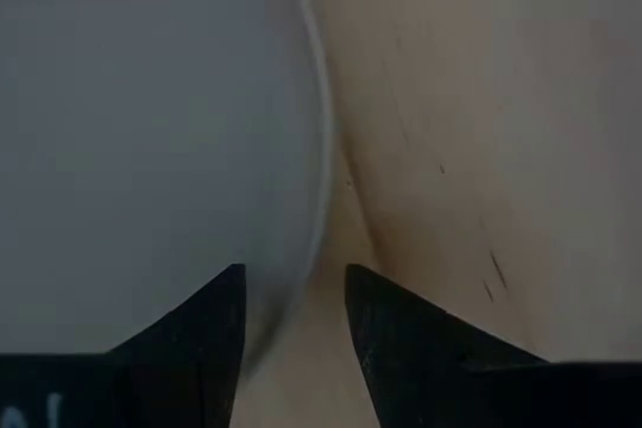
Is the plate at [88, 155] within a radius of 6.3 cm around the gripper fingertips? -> nope
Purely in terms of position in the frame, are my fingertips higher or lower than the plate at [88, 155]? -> lower
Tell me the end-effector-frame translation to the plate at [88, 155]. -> left by 6.9 cm, up by 3.2 cm, forward by 2.7 cm
